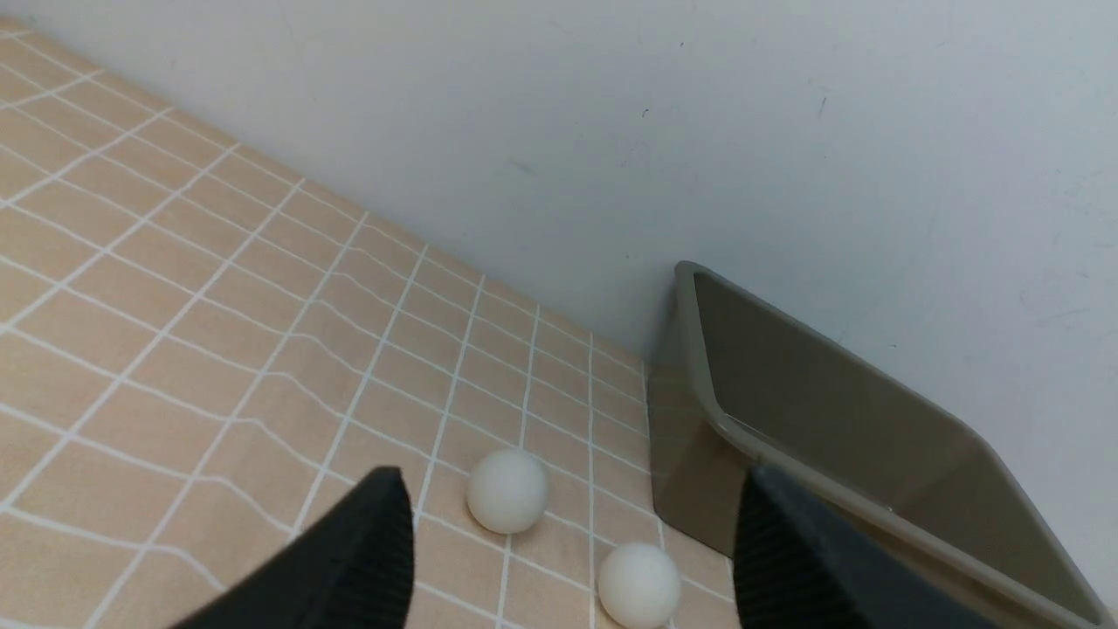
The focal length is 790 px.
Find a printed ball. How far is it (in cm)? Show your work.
Pixel: (507, 490)
Edge pixels: (507, 449), (507, 534)
Apparent size = 534 - 449 = 85 px
Real size ≈ 3.9 cm
Distance = focal length × real size / apparent size = 790 × 3.9 / 85 = 36.2 cm
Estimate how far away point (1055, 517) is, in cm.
69.0
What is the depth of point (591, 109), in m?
0.534
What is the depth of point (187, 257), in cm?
41.7
